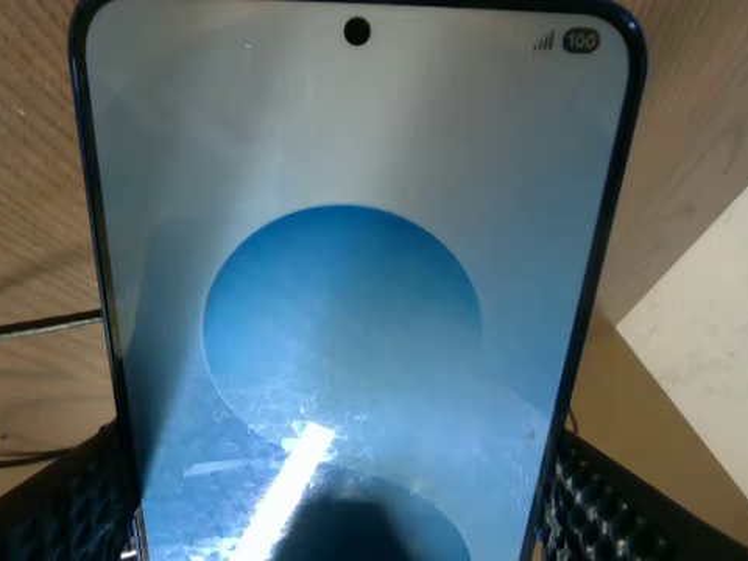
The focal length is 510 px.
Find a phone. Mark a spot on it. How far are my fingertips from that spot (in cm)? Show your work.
Where the fingertips would meet: at (334, 460), depth ~ 9.5 cm
Phone: at (354, 156), depth ~ 7.0 cm
Forward = object depth - fingertip depth = 7.0 - 9.5 = -2.5 cm
Right of the fingertips ~ 0.3 cm
Down from the fingertips ~ -5.1 cm
Total distance = sqrt(forward**2 + right**2 + down**2) = sqrt((-2.5)**2 + 0.3**2 + (-5.1)**2) = 5.7 cm
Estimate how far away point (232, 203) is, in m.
0.07
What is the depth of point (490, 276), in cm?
7.5
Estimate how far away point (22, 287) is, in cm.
18.5
